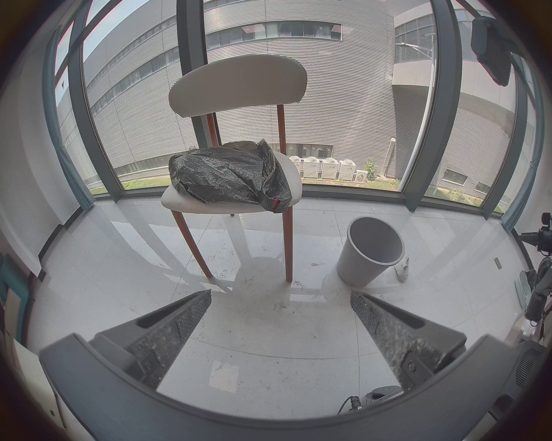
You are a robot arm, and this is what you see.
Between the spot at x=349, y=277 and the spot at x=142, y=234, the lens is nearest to the spot at x=349, y=277.
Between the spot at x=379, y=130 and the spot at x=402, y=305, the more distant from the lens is the spot at x=379, y=130.
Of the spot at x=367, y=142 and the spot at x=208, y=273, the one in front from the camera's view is the spot at x=208, y=273.
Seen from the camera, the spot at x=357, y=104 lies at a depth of 26 inches.
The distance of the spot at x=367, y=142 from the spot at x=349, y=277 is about 32 inches.
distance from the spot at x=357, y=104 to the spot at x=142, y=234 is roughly 63 inches
